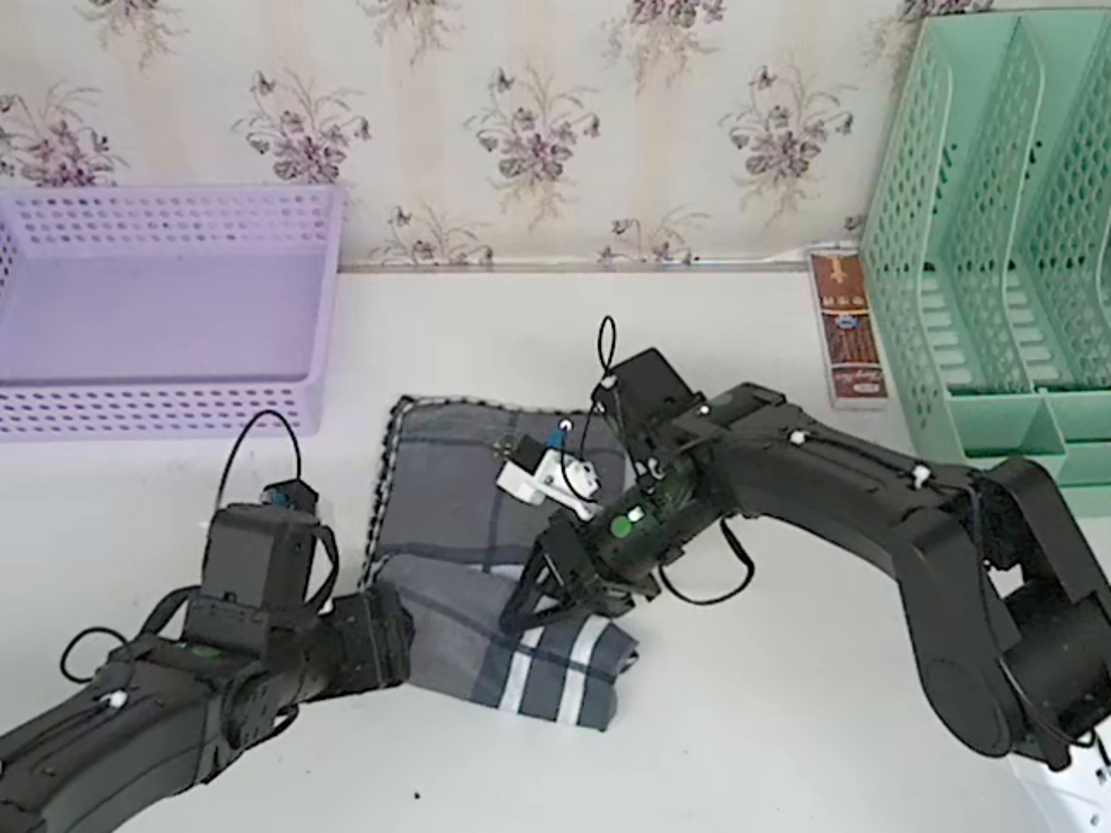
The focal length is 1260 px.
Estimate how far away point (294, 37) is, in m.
1.080
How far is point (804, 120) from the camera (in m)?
1.164
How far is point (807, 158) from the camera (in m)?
1.192
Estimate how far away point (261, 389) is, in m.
1.053
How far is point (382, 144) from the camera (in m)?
1.166
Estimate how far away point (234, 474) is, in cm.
73.6
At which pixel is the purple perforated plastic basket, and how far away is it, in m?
(56, 299), 1.223 m
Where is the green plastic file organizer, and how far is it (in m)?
(1098, 242), 1.097 m
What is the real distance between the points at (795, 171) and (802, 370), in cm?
19.7
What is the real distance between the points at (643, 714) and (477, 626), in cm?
13.8
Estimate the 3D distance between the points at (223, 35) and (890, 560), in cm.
74.4
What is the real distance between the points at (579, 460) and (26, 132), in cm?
60.2
